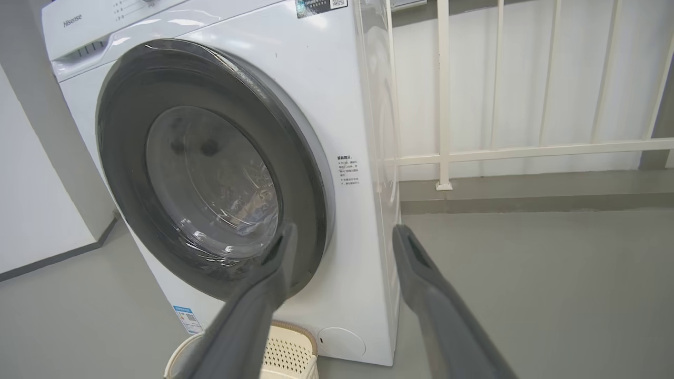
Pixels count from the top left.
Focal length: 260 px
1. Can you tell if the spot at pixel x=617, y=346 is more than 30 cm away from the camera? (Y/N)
Y
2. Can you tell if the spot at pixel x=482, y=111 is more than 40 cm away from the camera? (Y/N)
Y
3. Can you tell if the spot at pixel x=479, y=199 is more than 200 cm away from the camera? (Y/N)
N
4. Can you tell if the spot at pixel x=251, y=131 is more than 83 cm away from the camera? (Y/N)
N
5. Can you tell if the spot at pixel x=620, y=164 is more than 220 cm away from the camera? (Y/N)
N
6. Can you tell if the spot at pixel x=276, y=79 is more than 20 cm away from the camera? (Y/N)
Y
